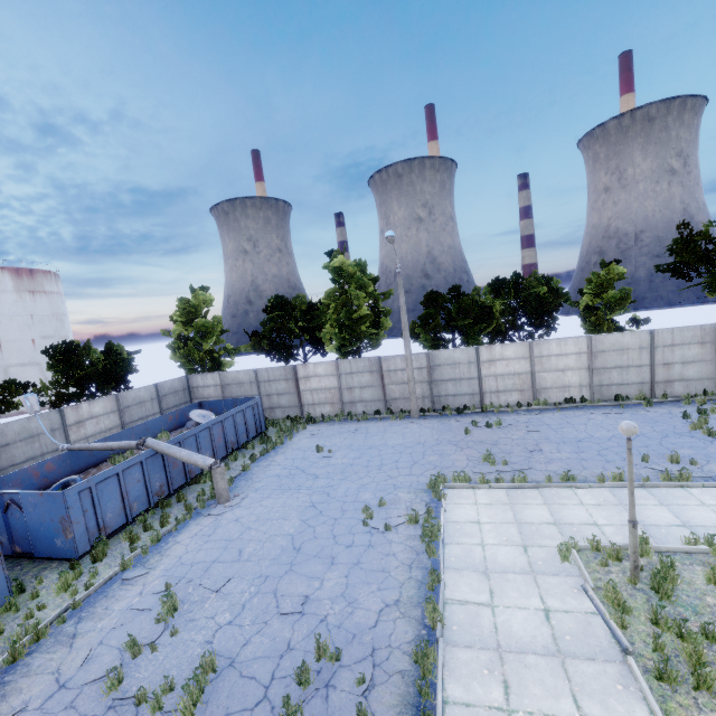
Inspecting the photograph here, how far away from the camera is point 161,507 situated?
13570 mm

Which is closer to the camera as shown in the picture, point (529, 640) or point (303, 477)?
point (529, 640)

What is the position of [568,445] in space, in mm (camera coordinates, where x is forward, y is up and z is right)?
(14680, -3601, 8647)

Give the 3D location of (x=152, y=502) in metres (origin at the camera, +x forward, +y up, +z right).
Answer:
(13.52, -5.47, -7.75)

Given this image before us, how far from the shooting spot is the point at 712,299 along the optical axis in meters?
73.6

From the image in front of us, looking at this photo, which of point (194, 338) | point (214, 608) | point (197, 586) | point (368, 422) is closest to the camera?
point (214, 608)

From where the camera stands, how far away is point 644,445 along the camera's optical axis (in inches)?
544

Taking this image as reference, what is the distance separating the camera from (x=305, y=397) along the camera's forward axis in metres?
24.0

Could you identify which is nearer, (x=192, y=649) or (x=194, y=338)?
(x=192, y=649)

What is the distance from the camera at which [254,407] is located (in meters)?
21.0

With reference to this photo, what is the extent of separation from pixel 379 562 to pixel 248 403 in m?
13.4

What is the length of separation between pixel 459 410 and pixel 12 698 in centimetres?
1898

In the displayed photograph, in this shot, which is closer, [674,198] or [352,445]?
[352,445]

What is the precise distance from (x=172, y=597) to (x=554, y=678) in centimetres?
789

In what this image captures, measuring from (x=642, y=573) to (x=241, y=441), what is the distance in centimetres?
1715

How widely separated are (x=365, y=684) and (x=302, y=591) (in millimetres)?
2796

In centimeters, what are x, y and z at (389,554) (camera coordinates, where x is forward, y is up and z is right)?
(944, -518, 84)

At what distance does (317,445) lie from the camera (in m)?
17.4

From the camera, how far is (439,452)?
1569 centimetres

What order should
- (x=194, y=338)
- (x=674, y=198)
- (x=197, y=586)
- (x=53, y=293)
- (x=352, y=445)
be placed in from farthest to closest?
(x=674, y=198)
(x=53, y=293)
(x=194, y=338)
(x=352, y=445)
(x=197, y=586)

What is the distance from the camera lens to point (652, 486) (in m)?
10.9

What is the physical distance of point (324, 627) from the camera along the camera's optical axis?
744cm

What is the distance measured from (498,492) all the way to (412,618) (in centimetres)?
570
